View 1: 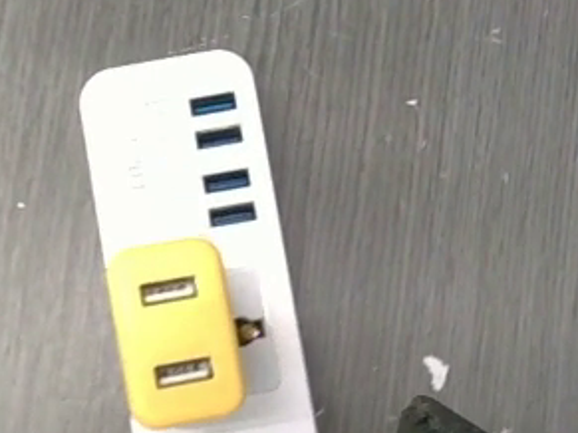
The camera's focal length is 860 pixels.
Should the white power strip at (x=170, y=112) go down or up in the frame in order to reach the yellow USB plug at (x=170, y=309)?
Down

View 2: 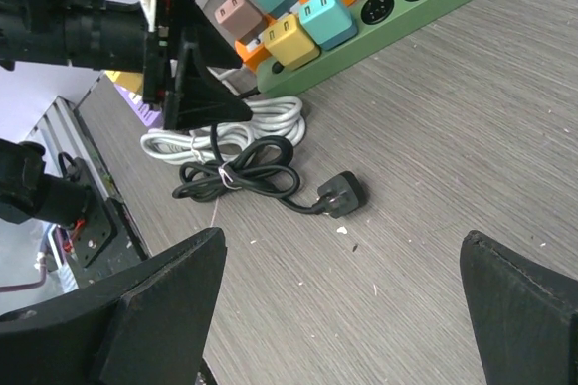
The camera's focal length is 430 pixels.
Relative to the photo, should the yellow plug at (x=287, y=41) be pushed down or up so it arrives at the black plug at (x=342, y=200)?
Down

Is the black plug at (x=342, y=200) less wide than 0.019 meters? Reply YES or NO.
NO

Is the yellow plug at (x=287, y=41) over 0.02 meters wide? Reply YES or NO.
YES

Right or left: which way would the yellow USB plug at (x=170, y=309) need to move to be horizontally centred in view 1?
Right

